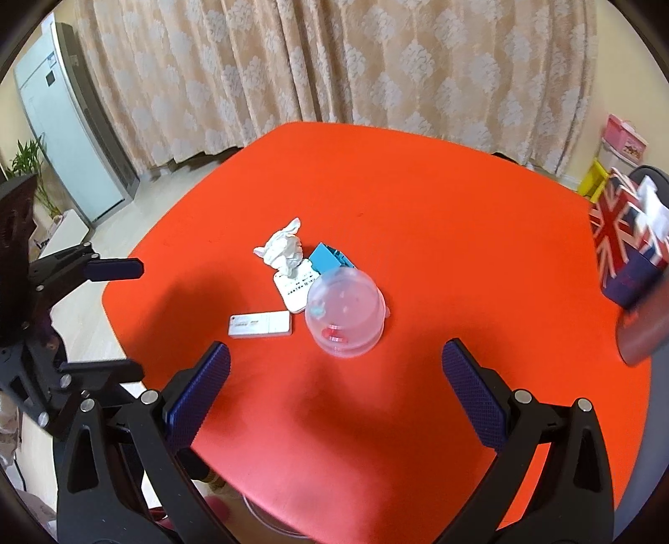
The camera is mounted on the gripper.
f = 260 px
Question: If I'm looking through this camera, how far away is the surface at <466, 383>?
[A] 0.084m
[B] 0.146m
[C] 0.028m
[D] 0.048m
Answer: A

Question: Is the surface at <543, 183> or the surface at <197, 149> the nearer one?
[A] the surface at <197, 149>
[B] the surface at <543, 183>
Answer: B

Question: Which is closer to the camera if you compare the surface at <461, 452> and the surface at <319, 351>?
[A] the surface at <319, 351>
[B] the surface at <461, 452>
Answer: B

Question: Depth estimate for the surface at <524, 239>, please.
[A] 0.503m
[B] 0.236m
[C] 0.052m
[D] 0.111m
Answer: B

